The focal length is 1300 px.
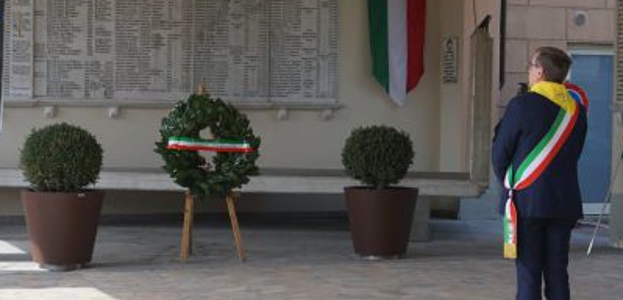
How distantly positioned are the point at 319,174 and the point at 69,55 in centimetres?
312

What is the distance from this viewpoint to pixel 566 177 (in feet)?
22.0

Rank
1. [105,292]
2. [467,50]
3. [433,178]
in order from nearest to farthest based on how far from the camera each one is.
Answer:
[105,292] < [433,178] < [467,50]

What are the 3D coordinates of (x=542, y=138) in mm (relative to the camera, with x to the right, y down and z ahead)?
(1189, -60, 6651)

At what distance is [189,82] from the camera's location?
14.7 metres

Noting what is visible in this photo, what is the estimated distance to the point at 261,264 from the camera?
11.2 m

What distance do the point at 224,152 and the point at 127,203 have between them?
398cm

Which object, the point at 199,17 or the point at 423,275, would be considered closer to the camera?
the point at 423,275

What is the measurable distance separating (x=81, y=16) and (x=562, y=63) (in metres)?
8.43

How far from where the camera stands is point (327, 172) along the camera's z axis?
13.7m

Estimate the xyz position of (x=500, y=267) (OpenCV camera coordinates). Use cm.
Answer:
(163, 102, 1118)

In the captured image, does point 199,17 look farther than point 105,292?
Yes

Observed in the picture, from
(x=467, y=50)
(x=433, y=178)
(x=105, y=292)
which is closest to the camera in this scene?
(x=105, y=292)

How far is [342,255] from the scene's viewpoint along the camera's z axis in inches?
470

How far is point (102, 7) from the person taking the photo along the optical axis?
14.3 m

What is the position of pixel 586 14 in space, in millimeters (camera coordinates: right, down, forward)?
(3572, -1756, 16792)

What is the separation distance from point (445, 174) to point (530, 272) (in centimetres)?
741

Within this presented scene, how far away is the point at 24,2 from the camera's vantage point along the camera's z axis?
1401 centimetres

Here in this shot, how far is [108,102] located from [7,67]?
116cm

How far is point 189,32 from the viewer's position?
48.1 feet

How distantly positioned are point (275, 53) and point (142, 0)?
5.44ft

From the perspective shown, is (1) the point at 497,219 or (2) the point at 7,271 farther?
(1) the point at 497,219

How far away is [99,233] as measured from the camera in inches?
529
